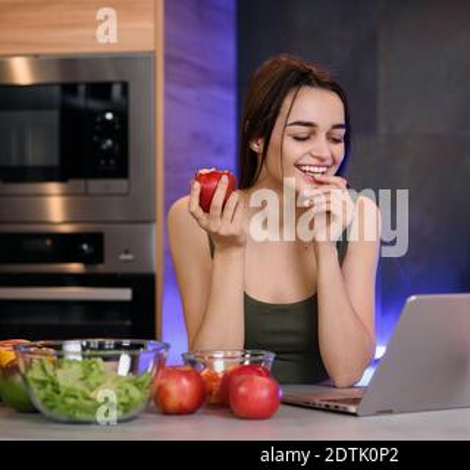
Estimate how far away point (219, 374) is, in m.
2.308
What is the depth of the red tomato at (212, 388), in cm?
228.7
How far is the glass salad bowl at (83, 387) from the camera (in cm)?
212.6
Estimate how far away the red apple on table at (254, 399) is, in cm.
217.7
